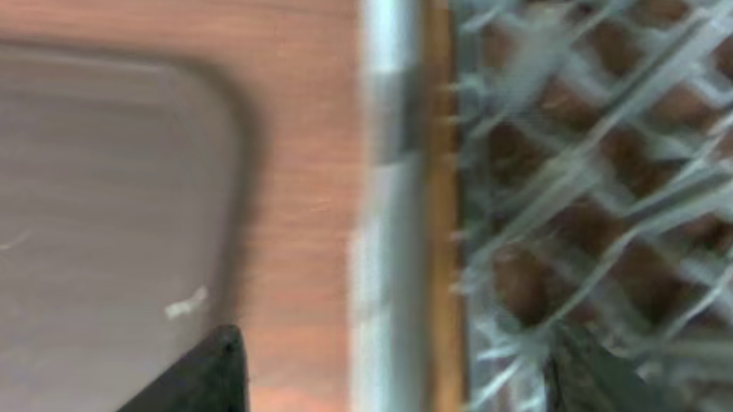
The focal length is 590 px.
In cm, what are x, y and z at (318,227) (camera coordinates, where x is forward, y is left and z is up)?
(26.5, 2.1, -0.9)

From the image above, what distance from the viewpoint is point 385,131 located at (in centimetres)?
17.3

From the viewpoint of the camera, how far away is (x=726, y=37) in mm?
268

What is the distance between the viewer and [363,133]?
0.898ft

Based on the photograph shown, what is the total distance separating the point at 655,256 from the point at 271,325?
16.5 centimetres

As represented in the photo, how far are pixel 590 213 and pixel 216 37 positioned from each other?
19.3 centimetres

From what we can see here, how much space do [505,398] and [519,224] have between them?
0.229 ft

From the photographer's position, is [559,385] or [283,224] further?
[283,224]

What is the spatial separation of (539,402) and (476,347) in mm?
31

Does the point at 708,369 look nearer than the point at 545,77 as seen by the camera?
Yes

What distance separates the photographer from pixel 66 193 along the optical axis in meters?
0.267

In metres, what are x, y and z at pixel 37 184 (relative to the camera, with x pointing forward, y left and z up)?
(0.268, 0.147, 0.010)

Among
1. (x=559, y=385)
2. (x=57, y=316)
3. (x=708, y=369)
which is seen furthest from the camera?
(x=57, y=316)

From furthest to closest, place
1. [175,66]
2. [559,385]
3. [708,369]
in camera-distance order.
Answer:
[175,66]
[708,369]
[559,385]

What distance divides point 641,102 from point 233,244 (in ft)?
0.636

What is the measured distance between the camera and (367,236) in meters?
0.264

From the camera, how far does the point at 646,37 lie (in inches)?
10.58

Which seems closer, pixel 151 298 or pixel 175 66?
pixel 151 298

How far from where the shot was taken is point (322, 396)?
25.0 centimetres

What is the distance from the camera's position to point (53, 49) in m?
0.281

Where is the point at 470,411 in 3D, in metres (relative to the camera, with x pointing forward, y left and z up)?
(0.234, -0.041, -0.079)

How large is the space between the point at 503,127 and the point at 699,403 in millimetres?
134

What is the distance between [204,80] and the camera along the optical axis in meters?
0.275
